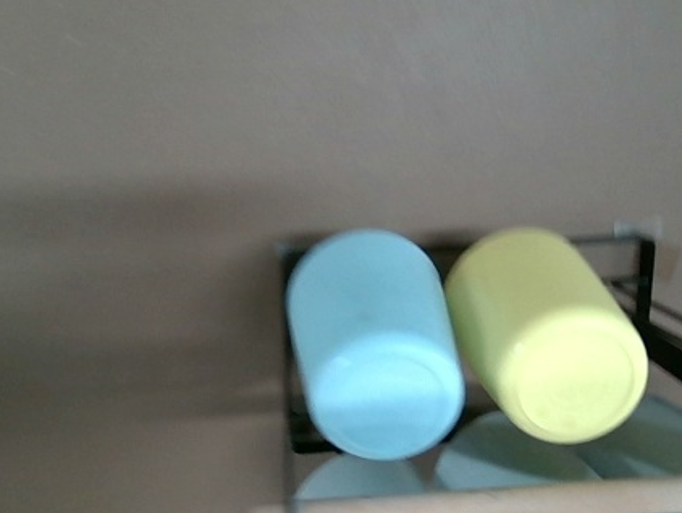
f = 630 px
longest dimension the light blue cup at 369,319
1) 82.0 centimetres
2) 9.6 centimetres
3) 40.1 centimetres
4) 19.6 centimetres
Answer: 2
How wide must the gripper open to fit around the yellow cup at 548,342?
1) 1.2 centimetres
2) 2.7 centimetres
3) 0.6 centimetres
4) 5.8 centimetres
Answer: 4
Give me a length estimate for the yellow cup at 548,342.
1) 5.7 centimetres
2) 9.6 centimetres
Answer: 2
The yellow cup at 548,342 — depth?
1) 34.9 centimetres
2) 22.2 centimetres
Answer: 2
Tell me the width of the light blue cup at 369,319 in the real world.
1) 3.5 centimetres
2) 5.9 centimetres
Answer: 2
